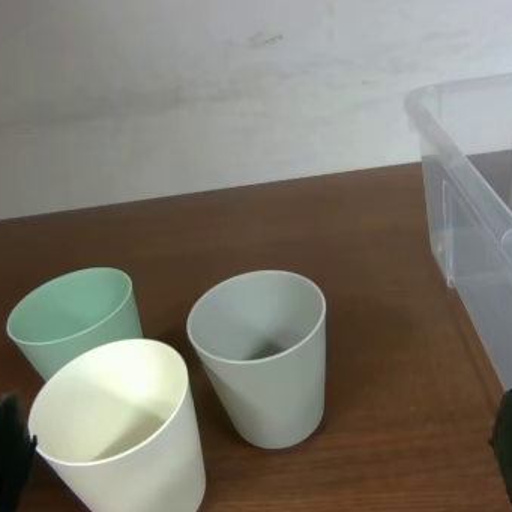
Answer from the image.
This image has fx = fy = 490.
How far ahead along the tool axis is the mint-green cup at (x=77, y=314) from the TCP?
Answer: 21.8 cm
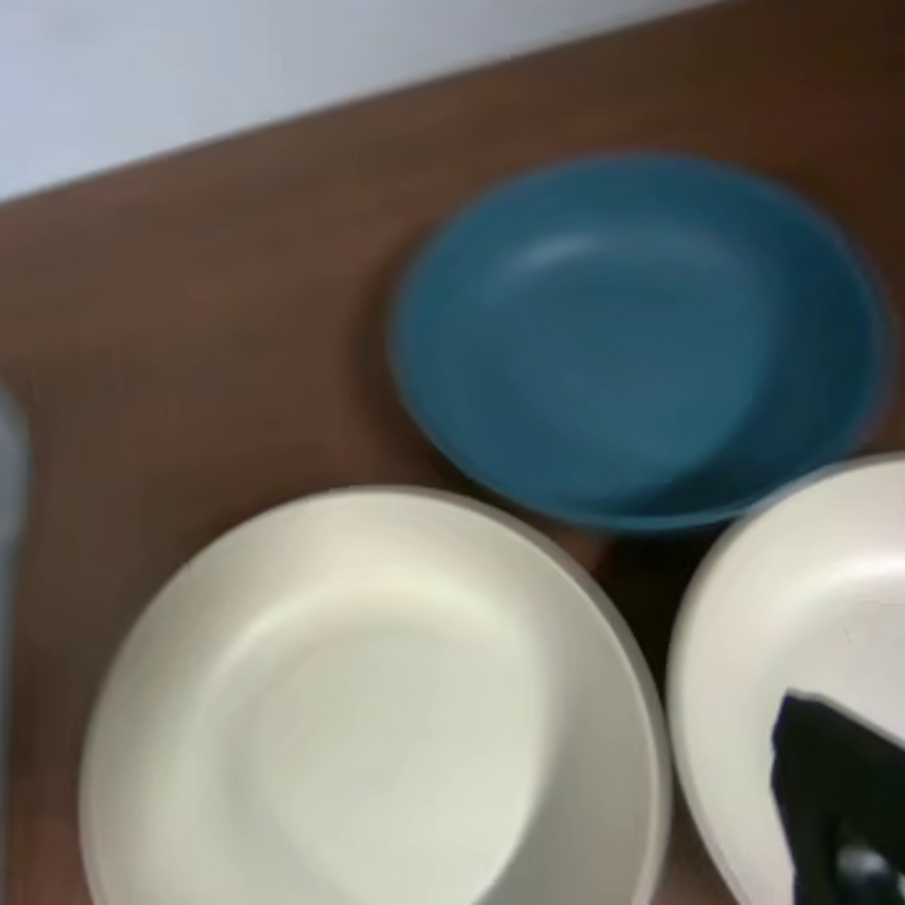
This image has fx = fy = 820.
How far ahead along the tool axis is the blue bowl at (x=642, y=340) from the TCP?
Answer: 31.9 cm
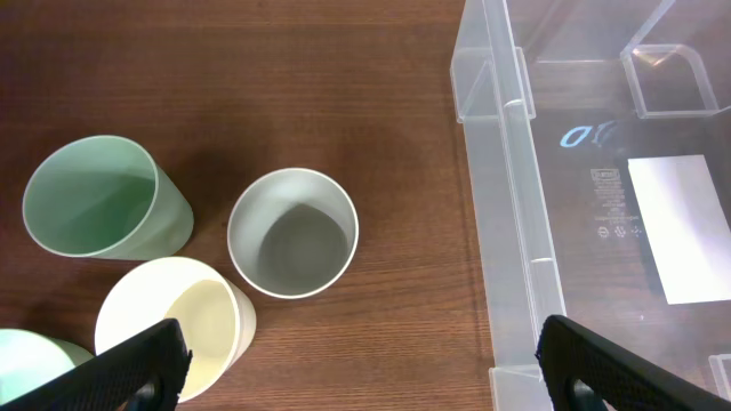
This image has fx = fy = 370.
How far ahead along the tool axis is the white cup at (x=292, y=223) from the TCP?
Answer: 19.0 cm
